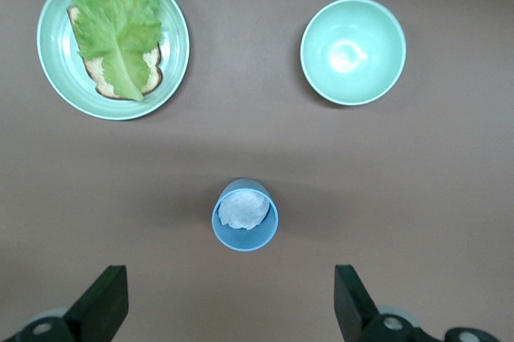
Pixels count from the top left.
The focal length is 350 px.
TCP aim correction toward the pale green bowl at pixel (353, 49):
14.7 centimeters to the right, 15.9 centimeters up.
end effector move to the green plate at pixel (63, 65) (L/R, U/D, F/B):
25.1 centimeters to the left, 13.6 centimeters up, 32.4 centimeters forward.
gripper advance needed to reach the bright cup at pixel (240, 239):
28.5 centimeters.
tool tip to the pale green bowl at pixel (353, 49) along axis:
33.8 centimeters.
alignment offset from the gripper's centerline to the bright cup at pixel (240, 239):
0.9 centimeters to the left, 9.3 centimeters down.
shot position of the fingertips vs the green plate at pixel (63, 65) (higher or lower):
Lower.
